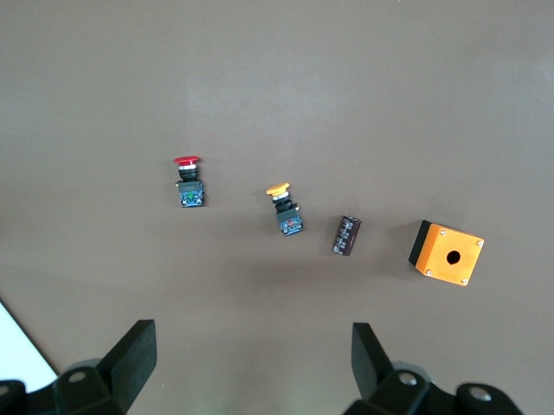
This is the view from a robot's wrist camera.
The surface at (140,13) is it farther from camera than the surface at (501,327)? no
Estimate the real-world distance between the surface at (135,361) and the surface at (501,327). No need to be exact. 67 cm
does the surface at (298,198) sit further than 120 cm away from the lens no
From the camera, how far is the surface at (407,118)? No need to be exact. 53 cm
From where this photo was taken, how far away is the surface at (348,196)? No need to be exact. 55 cm
